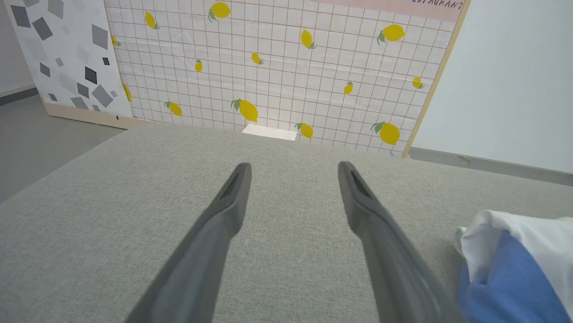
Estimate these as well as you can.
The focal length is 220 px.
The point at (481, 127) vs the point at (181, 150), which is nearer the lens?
The point at (181, 150)
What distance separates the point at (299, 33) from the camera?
Roughly 77 centimeters
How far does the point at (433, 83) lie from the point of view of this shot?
Roughly 77 centimeters
